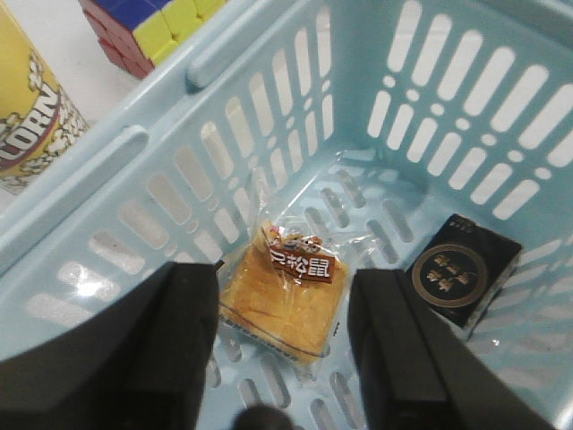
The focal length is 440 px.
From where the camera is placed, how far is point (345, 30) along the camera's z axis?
27.3 centimetres

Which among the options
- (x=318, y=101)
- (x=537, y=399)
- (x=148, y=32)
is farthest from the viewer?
(x=148, y=32)

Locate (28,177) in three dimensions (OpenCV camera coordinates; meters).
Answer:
(-0.206, -0.014, 0.351)

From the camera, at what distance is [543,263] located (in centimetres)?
27.2

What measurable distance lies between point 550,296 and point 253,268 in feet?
0.55

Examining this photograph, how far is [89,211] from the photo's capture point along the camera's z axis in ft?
0.65

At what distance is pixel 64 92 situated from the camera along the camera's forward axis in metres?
0.35

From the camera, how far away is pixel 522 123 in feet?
0.85

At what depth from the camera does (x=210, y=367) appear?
1.059 ft

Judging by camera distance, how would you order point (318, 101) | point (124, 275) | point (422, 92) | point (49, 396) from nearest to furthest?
point (49, 396) < point (124, 275) < point (422, 92) < point (318, 101)

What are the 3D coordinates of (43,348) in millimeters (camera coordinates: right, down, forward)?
(-41, 25, 74)

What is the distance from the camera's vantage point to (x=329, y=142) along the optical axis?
37.3cm

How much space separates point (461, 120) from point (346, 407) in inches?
8.23

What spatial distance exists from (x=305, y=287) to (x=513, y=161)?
0.16 meters

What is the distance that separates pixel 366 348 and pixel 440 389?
24mm

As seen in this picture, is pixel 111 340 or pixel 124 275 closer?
pixel 111 340

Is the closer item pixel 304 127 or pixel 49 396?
pixel 49 396

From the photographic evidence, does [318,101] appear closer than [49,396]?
No

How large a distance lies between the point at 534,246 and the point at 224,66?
0.779 ft

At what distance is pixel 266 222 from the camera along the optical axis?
0.983ft

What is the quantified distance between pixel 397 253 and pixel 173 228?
0.587 feet

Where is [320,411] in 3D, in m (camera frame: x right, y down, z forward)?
(0.023, 0.150, 0.306)

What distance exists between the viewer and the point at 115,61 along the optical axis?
42.9cm
